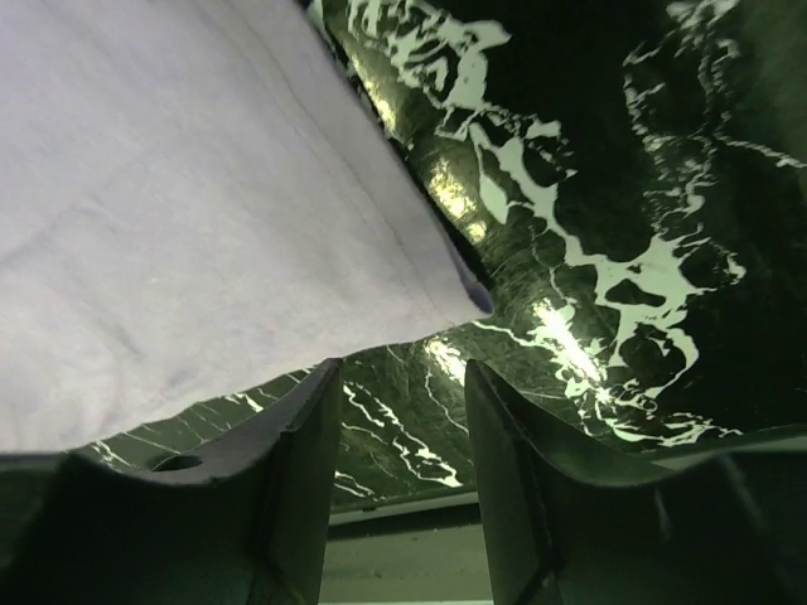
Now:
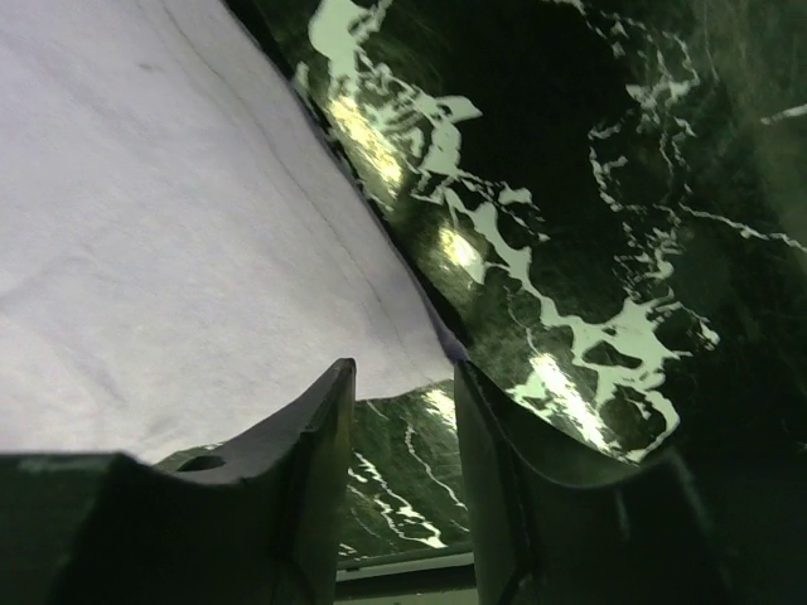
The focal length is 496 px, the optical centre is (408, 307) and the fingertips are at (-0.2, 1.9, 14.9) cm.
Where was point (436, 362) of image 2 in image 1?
[459, 304]
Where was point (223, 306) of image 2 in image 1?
[240, 255]
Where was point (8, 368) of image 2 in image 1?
[23, 326]
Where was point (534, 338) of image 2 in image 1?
[556, 278]
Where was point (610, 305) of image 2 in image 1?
[637, 242]
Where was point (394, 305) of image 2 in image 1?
[415, 248]
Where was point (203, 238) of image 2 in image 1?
[217, 185]
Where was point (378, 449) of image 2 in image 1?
[397, 393]
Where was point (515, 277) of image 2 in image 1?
[539, 216]
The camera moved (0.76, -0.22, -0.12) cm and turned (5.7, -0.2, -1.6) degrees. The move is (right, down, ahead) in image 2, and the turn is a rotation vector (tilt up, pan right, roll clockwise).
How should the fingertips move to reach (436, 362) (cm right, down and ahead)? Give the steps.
Same point in image 1: (459, 304)
Lens distortion: small
Corrected for the turn = (459, 304) rotated by (-5.7, 0.2, 1.6) degrees = (460, 355)
Disparity in x = 460 - 436 = 24 px
Pixels from centre = 460 - 408 = 52 px
Depth = (focal length × move right - pixels from centre × move ahead) / disparity = (496 × 0.76 - 52 × (-0.12)) / 24 = (376.96 - (-6.24)) / 24 = 383.2 / 24 = 16.0 cm
Right of the camera = (x - centre x) × depth / focal length = (436 - 408) × 16.0 / 496 = 0.9 cm
Down from the camera = (y - centre y) × depth / focal length = (362 - 307) × 16.0 / 496 = 1.8 cm
Offset = (right, down, depth) - fingertips = (0.9, 1.8, 16.0) - (-0.2, 1.9, 14.9) = (1.1, -0.1, 1.1) cm
Is that point where the fingertips would close? maybe
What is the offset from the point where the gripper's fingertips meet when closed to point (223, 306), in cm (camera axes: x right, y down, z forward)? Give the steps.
Same point in image 1: (240, 255)
Lens distortion: small
Corrected for the turn = (240, 255) rotated by (-5.7, 0.2, 1.6) degrees = (244, 300)
Disparity in x = 244 - 223 = 21 px
Pixels from centre = 244 - 408 = -164 px
Depth = (focal length × move right - pixels from centre × move ahead) / disparity = (496 × 0.76 - (-164) × (-0.12)) / 21 = (376.96 - 19.68) / 21 = 357.28 / 21 = 17.0 cm
Right of the camera = (x - centre x) × depth / focal length = (223 - 408) × 17.0 / 496 = -6.3 cm
Down from the camera = (y - centre y) × depth / focal length = (306 - 307) × 17.0 / 496 = 0.0 cm
Offset = (right, down, depth) - fingertips = (-6.3, 0.0, 17.0) - (-0.2, 1.9, 14.9) = (-6.1, -1.9, 2.1) cm
Is that point where the fingertips would close? no
